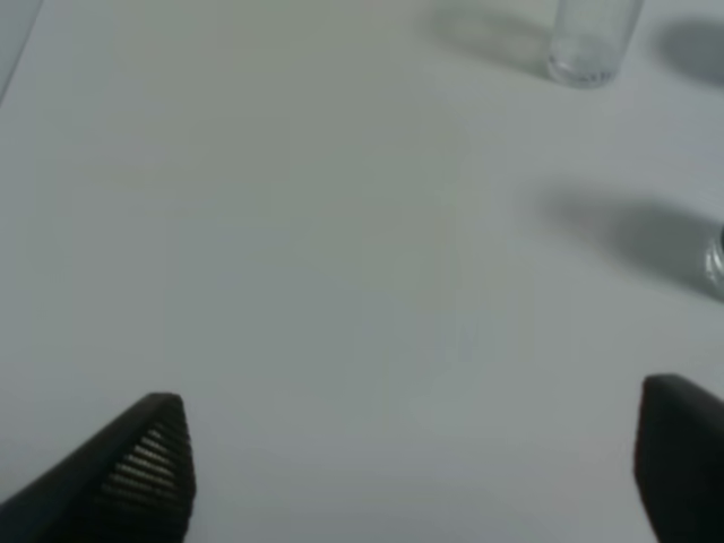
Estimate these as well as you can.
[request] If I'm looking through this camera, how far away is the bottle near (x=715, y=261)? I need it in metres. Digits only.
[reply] 0.417
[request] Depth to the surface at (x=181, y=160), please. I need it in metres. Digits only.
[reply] 0.499
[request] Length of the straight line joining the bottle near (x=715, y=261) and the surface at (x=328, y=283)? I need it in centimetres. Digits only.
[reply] 23.3
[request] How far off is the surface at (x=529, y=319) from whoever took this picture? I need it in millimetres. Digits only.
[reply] 396
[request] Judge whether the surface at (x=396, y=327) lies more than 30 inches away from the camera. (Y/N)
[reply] N
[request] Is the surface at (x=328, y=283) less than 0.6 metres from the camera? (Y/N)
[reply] Y
